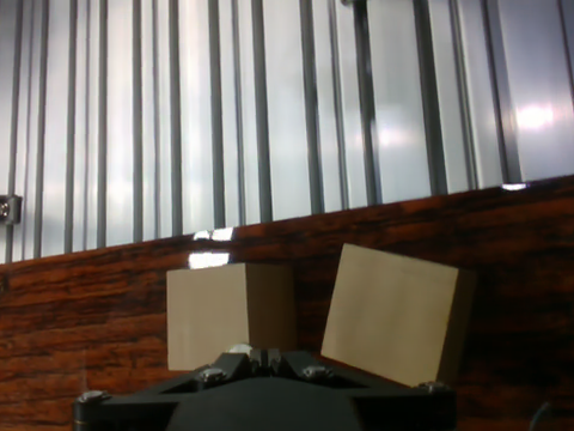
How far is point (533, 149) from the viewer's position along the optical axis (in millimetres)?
302

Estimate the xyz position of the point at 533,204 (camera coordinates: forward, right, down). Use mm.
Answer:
(297, 133, -6)

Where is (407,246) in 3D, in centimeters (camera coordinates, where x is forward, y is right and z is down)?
(32.6, 7.2, 1.8)

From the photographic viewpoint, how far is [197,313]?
319mm

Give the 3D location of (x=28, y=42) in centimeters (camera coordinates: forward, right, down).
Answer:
(52.8, -25.5, -17.0)

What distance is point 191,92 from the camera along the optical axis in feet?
1.39

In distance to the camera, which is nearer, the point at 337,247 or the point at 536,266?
the point at 536,266

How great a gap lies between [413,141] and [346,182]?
1.94 inches

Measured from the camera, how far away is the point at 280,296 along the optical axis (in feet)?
1.11

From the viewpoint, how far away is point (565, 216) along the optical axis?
0.948 feet

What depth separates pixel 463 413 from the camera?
300 millimetres

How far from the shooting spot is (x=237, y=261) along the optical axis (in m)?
0.38

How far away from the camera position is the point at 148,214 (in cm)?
42.7

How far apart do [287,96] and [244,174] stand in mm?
63

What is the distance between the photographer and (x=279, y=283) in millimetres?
340

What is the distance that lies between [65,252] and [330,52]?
282mm

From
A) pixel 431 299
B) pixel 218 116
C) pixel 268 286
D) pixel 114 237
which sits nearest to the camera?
pixel 431 299

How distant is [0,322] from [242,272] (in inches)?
12.05

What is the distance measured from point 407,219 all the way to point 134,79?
265 mm

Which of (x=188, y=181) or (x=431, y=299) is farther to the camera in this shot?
(x=188, y=181)

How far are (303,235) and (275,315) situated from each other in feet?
0.19

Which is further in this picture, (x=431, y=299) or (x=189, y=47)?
(x=189, y=47)

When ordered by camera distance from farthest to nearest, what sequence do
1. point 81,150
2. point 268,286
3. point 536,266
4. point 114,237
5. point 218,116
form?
point 81,150
point 114,237
point 218,116
point 268,286
point 536,266
